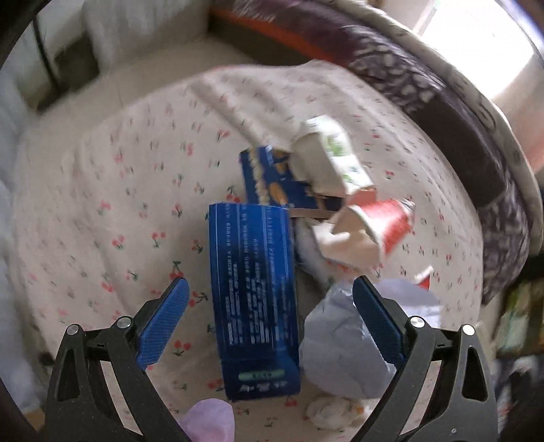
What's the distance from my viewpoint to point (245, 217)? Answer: 140mm
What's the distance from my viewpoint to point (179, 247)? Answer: 173mm
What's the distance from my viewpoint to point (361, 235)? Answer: 131mm
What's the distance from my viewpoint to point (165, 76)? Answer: 640mm
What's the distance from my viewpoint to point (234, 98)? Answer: 243mm
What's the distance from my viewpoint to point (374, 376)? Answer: 86mm
